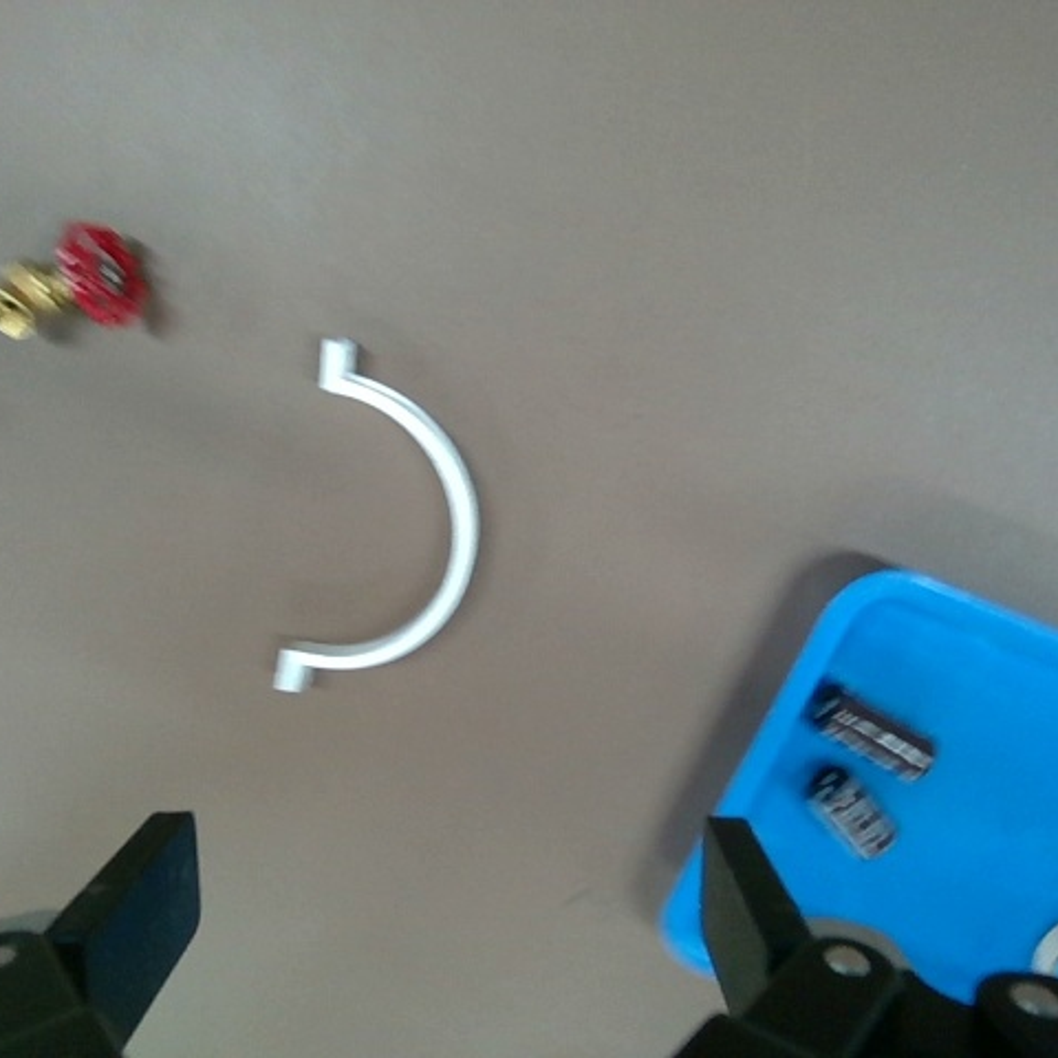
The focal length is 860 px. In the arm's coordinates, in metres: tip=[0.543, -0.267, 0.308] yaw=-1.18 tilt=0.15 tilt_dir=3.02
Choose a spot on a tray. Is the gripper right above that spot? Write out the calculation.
Tray: at (1028, 704)
Going straight down, the gripper lands at: (527, 525)
Gap right in the image ~ 0.277 m
Gap up in the image ~ -0.100 m
Image right, in the arm's axes = (cos(yaw), sin(yaw)) = (cos(-1.18), sin(-1.18)) = (0.381, -0.925)
Image up, in the arm's axes = (-sin(yaw), cos(yaw)) = (0.925, 0.381)
Move = gap right * image right + gap up * image up = 0.277 * (0.381, -0.925) + (-0.100) * (0.925, 0.381) = (0.013, -0.294) m
New position = tip + move = (0.543, -0.267) + (0.013, -0.294) = (0.556, -0.561) m
Length of the move = sqrt(0.013**2 + (-0.294)**2) = 0.294 m
Lined up (within 0.02 m)? 0.294 >= 0.02, so no
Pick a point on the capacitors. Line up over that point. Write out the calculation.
Capacitors: at (869, 730)
Going straight down, the gripper lands at: (527, 525)
Gap right in the image ~ 0.183 m
Gap up in the image ~ -0.106 m
Image right, in the arm's axes = (cos(yaw), sin(yaw)) = (cos(-1.18), sin(-1.18)) = (0.381, -0.925)
Image up, in the arm's axes = (-sin(yaw), cos(yaw)) = (0.925, 0.381)
Move = gap right * image right + gap up * image up = 0.183 * (0.381, -0.925) + (-0.106) * (0.925, 0.381) = (-0.028, -0.210) m
New position = tip + move = (0.543, -0.267) + (-0.028, -0.210) = (0.515, -0.477) m
Length of the move = sqrt((-0.028)**2 + (-0.210)**2) = 0.212 m
Lined up already (within 0.02 m)? 0.212 >= 0.02, so no
